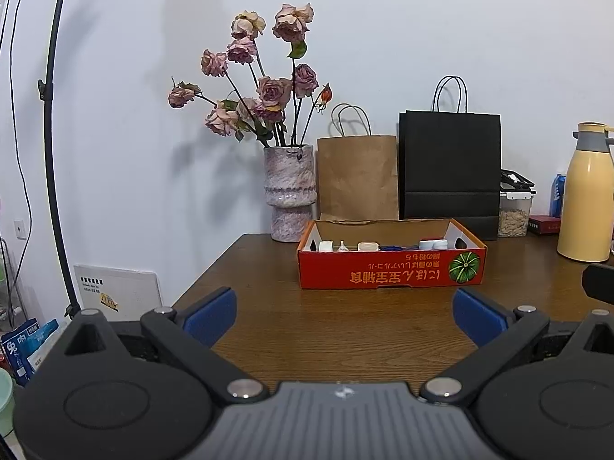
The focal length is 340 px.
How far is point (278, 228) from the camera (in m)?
0.84
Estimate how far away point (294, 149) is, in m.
0.78
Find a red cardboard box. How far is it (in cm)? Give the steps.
Position in the image: (460, 266)
Edges: (297, 255), (485, 252)
Span in the image = sqrt((485 - 297)**2 + (255 - 252)**2) = 188 px
Physical span ~ 32.2 cm
Depth = focal length * physical span / span in the image = 340 * 32.2 / 188 = 58.2 cm
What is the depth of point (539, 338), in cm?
8.0
